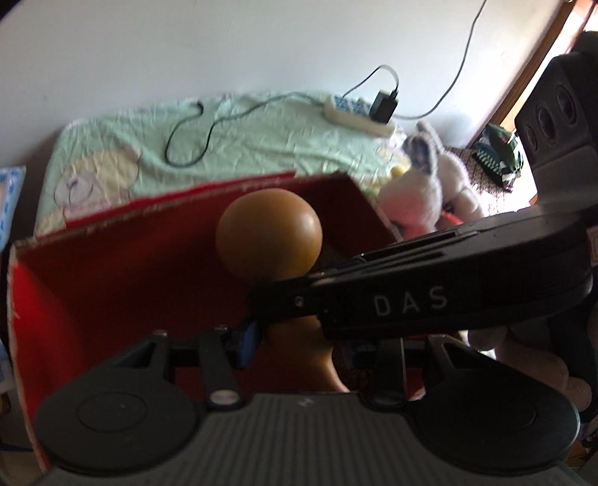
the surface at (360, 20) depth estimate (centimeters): 47.4
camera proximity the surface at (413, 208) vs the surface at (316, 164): surface at (413, 208)
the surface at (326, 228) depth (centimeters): 29.6
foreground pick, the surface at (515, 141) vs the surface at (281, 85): surface at (281, 85)
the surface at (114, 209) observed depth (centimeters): 15.3
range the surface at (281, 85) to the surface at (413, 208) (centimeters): 47.1
